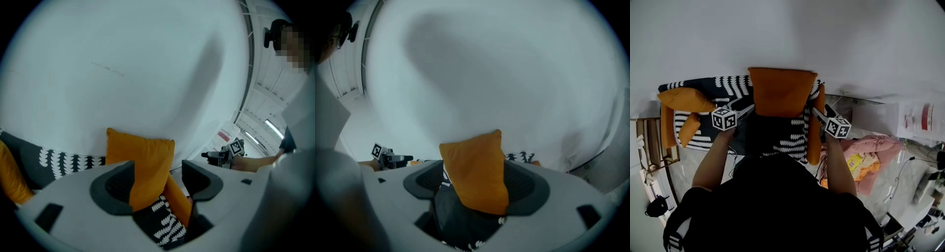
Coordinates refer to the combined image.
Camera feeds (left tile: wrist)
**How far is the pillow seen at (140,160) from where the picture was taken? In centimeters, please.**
about 27.5 centimeters

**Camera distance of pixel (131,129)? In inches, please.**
about 11.7 inches

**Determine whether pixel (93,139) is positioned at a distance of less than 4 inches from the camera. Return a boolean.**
false

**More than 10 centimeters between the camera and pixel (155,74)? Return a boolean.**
true

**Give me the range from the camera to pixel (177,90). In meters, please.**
about 0.292 meters

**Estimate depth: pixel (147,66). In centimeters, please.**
about 18.8 centimeters

